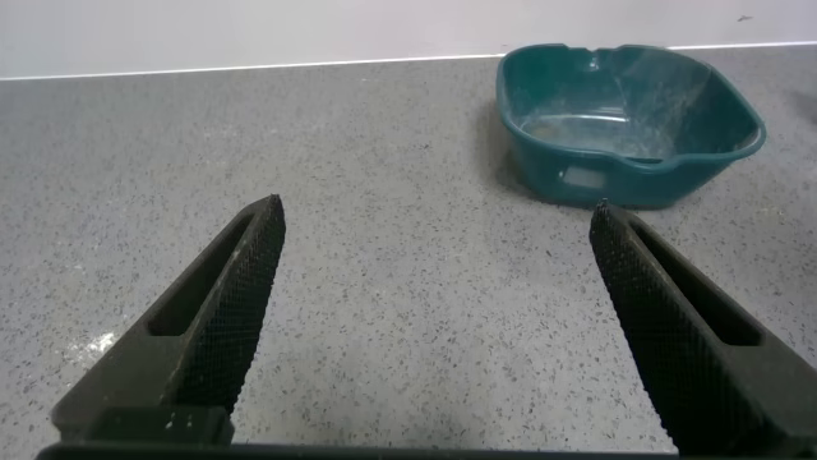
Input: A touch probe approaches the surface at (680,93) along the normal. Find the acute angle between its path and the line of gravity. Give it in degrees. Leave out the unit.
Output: 69
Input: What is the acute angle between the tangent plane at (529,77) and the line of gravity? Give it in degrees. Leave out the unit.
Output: 15
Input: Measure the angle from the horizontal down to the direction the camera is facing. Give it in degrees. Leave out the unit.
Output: 46
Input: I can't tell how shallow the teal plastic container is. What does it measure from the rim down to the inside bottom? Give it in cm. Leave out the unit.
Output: 7
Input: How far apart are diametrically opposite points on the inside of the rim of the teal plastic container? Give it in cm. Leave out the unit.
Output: 20
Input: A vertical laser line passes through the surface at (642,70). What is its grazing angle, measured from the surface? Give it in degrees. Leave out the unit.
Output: 30
